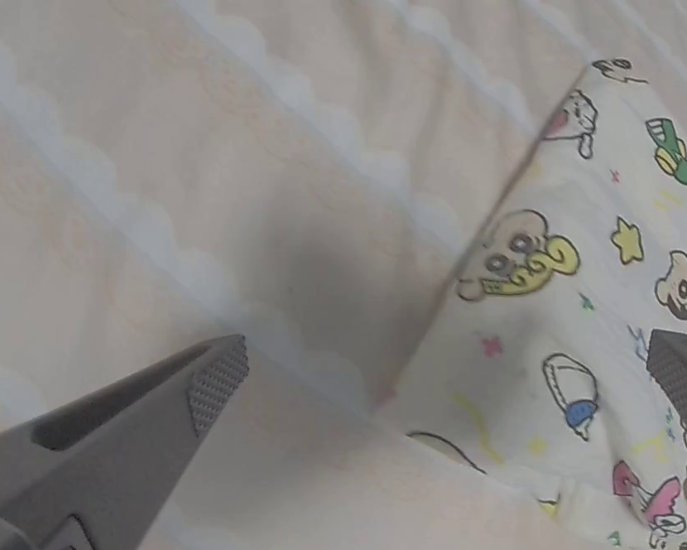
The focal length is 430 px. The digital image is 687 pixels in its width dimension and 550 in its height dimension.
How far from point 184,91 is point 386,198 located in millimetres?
90

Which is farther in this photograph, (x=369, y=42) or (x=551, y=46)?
(x=551, y=46)

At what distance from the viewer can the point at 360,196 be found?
171mm

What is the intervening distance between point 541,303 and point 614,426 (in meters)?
0.062

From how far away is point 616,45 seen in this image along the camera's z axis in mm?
217

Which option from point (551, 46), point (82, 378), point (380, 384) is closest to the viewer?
point (82, 378)

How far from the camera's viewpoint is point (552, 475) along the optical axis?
166 millimetres

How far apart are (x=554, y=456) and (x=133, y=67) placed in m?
0.219

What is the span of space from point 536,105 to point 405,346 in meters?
0.140

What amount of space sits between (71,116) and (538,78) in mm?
220

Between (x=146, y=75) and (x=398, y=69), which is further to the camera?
(x=398, y=69)

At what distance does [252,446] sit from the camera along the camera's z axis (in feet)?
0.519

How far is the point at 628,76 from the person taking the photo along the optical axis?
184 millimetres

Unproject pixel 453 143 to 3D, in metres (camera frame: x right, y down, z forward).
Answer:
(0.049, -0.058, 0.184)

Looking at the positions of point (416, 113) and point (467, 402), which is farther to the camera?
point (416, 113)

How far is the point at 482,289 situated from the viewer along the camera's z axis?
0.156m

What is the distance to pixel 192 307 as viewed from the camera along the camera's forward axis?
0.153m

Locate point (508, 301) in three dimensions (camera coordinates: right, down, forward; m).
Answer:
(0.059, 0.012, 0.153)

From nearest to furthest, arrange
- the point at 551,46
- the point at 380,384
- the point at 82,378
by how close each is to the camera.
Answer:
the point at 82,378
the point at 380,384
the point at 551,46

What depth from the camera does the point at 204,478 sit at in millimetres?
155

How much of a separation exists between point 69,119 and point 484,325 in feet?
0.542

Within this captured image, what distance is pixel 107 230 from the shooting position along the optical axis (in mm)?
146

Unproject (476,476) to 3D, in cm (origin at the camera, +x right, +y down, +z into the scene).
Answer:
(5.1, 8.7, 17.7)
